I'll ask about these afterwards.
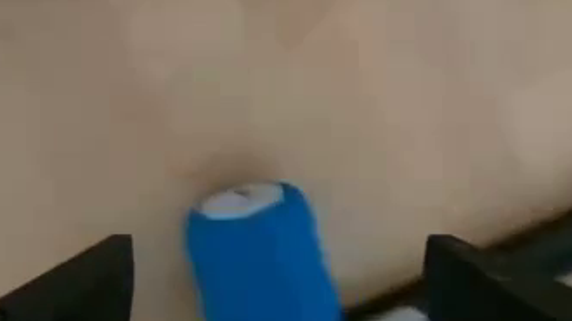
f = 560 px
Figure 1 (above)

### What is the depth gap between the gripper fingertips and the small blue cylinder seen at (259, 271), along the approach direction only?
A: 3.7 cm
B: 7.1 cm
B

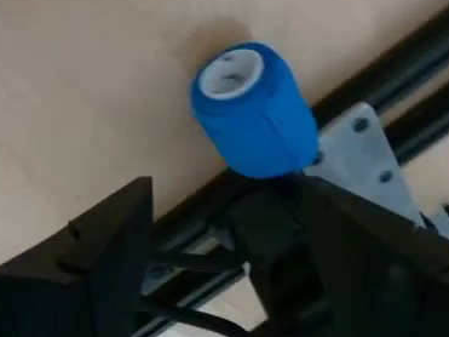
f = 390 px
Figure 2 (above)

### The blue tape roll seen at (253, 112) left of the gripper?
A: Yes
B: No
B

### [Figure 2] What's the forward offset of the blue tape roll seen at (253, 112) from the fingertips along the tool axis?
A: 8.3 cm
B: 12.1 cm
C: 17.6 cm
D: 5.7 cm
D

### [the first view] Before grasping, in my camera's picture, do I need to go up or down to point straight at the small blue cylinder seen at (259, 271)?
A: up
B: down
B

